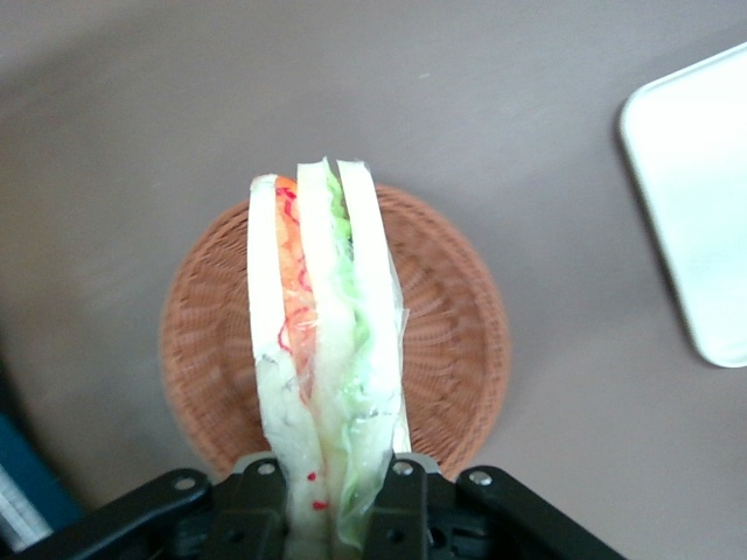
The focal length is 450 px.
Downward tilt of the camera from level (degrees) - 83°
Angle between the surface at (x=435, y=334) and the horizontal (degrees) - 3°
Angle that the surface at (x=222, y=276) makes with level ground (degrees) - 55°
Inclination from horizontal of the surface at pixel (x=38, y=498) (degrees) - 60°
